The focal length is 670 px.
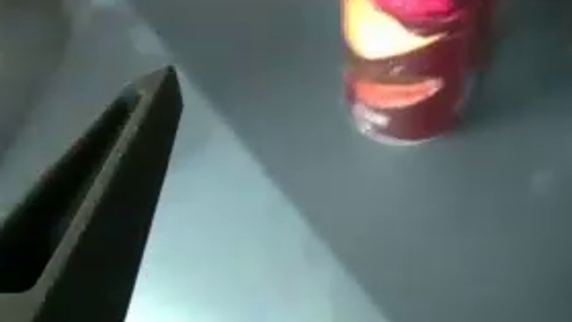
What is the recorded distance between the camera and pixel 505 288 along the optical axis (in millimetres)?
309

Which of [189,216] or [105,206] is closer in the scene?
[105,206]

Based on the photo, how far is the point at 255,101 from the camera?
0.366 metres

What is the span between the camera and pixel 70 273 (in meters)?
0.084

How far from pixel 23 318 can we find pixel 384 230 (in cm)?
26.4

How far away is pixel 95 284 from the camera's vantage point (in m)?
0.091

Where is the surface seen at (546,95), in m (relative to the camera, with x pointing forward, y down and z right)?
(0.347, -0.035, 0.142)

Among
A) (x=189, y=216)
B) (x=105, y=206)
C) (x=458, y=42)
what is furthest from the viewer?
(x=189, y=216)

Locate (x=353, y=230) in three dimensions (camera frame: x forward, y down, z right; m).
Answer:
(0.330, 0.034, 0.034)

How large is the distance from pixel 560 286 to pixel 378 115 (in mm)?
119

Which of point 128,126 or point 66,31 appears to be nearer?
point 128,126

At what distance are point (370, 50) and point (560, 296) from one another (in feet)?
0.482

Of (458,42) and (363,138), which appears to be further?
(363,138)

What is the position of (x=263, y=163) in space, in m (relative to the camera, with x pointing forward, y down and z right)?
(0.350, 0.001, -0.010)

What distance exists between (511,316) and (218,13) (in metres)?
0.230

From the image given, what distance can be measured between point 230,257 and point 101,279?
0.785ft

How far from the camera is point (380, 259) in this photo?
0.322m

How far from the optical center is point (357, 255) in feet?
1.064

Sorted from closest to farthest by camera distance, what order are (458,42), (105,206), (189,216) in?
(105,206) < (458,42) < (189,216)

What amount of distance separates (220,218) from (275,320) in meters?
0.057

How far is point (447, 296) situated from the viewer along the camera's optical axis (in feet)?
1.020

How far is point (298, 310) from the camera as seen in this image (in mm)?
317

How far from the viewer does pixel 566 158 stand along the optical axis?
13.04 inches
